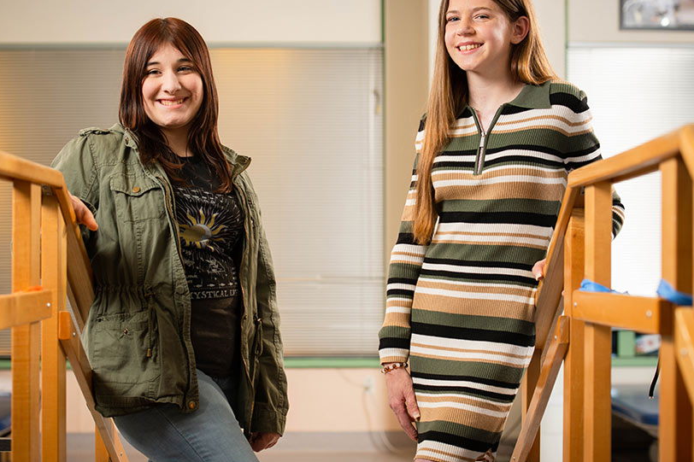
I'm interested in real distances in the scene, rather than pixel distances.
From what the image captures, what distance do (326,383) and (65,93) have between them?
7.38ft

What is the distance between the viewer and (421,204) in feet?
5.01

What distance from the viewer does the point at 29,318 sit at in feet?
3.71

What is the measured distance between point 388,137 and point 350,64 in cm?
49

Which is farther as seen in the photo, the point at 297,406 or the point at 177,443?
the point at 297,406

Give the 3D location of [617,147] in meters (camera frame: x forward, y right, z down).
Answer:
(3.89, 1.51, -0.47)

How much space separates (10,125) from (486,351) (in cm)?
349

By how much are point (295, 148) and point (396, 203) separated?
67 cm

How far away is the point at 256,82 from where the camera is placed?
4007 millimetres

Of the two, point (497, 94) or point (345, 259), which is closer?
point (497, 94)

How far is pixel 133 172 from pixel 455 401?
0.82 m

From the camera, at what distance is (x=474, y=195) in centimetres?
148

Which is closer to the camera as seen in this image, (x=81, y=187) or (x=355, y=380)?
(x=81, y=187)

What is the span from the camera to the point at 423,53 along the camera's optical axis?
3936mm

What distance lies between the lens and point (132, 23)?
3.93m

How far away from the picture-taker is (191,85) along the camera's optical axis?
1547 mm

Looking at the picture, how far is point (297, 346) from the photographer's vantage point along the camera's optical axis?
4.03 meters

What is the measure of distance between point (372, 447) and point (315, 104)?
1.99 meters

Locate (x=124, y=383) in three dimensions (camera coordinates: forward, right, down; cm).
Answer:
(137, -44, 30)

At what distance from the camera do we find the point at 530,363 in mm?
1571

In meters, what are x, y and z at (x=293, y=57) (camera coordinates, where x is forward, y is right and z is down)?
(4.02, -0.31, -1.01)
